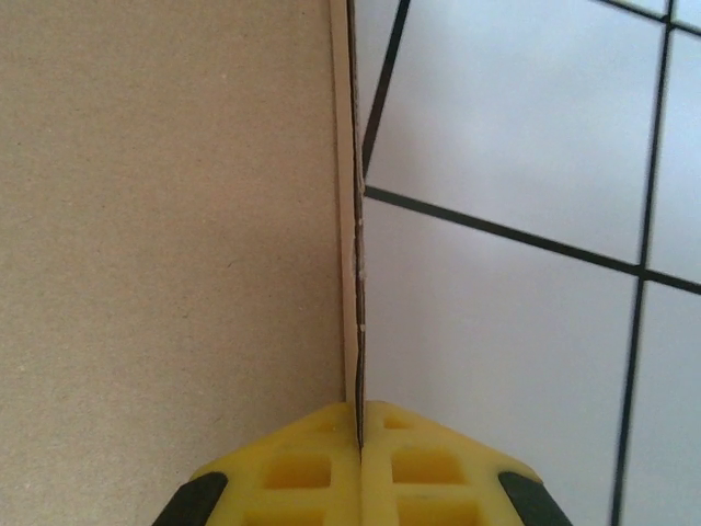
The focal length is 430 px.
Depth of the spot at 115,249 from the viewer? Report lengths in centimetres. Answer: about 12.2 centimetres
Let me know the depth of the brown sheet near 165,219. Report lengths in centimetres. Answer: about 12.6 centimetres
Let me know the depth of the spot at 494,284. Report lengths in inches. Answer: about 5.4 inches
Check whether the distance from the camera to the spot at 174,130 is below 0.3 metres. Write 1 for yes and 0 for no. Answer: 1
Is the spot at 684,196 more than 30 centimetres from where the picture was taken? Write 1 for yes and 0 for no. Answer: 0
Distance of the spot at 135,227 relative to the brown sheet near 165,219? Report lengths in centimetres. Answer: about 0.9 centimetres
